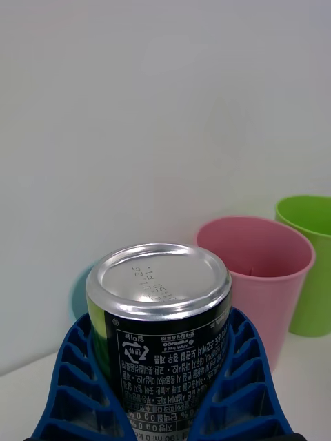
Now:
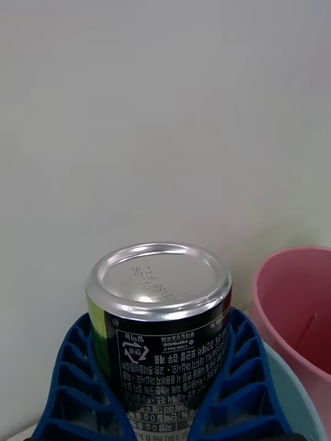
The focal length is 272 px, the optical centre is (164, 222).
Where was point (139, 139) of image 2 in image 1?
[121, 145]
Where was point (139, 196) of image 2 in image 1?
[123, 182]
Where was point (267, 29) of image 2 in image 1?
[201, 78]
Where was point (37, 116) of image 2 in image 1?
[60, 130]
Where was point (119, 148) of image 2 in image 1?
[109, 150]
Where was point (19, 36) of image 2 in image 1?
[53, 88]
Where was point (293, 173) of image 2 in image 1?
[236, 172]
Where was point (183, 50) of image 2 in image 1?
[146, 92]
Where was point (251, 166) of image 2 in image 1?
[202, 165]
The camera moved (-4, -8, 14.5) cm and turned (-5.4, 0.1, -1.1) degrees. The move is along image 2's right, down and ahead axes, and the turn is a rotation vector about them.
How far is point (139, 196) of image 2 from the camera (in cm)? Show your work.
Match in image 1: (123, 182)
Lens distortion: small
With the camera's turn undone = (123, 182) rotated by (5.4, -0.1, 1.1) degrees = (123, 155)
Disparity in y = 155 - 196 = -41 px
Pixels from centre = 155 - 222 = -67 px
Depth = (focal length · move down - pixels from centre · move ahead) / disparity = (272 · (-8) - (-67) · 14.5) / (-41) = (-2176 - (-971.5)) / (-41) = -1204.5 / (-41) = 29.4 cm
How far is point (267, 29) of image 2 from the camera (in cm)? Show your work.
Match in image 1: (201, 78)
Lens distortion: small
With the camera's turn undone = (201, 78) rotated by (5.4, -0.1, 1.1) degrees = (206, 44)
Disparity in x = 206 - 267 = -61 px
Pixels from centre = 206 - 164 = 42 px
Depth = (focal length · move right - pixels from centre · move ahead) / disparity = (272 · (-4) - 42 · 14.5) / (-61) = (-1088 - 609) / (-61) = -1697 / (-61) = 27.8 cm
